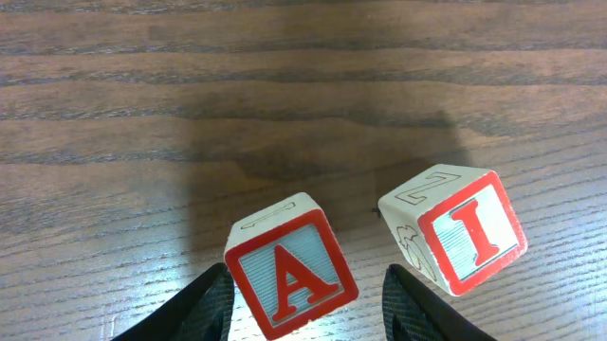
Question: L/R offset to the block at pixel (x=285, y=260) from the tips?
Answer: 0.2 inches to the left

